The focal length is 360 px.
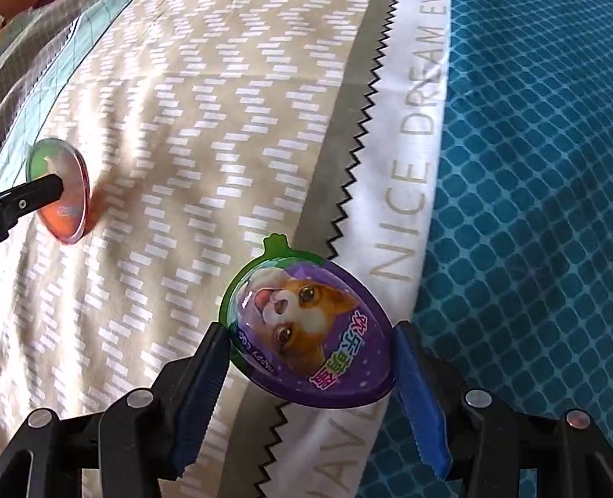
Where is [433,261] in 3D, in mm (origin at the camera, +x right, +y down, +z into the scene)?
(55, 5, 149)

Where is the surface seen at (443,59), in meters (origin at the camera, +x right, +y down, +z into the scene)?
(0.082, -0.113, 0.181)

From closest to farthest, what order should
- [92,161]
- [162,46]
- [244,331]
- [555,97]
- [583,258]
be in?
[244,331] → [583,258] → [555,97] → [92,161] → [162,46]

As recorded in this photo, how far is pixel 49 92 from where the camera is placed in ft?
0.893

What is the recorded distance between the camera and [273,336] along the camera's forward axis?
0.333ft

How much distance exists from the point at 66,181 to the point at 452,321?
0.233 meters

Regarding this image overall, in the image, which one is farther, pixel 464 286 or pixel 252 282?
pixel 464 286

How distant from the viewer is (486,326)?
0.135m

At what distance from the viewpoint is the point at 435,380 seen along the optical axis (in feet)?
0.257

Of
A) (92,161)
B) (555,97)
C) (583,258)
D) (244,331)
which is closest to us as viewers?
(244,331)

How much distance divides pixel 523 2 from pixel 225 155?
9.90 inches

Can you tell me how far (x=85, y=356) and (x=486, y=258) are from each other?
0.707 feet

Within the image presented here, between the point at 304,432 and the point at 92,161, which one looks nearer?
the point at 304,432

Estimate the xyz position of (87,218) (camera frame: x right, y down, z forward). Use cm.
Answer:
(-14.0, -1.9, 19.7)

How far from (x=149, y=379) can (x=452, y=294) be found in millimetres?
149

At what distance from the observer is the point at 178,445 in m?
0.061

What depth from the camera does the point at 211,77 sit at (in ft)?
0.698

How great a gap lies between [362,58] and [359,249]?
0.396 feet

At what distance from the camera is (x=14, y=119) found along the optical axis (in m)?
0.280

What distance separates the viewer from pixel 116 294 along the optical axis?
17.8 centimetres

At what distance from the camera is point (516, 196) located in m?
0.145

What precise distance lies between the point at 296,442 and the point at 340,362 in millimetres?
63
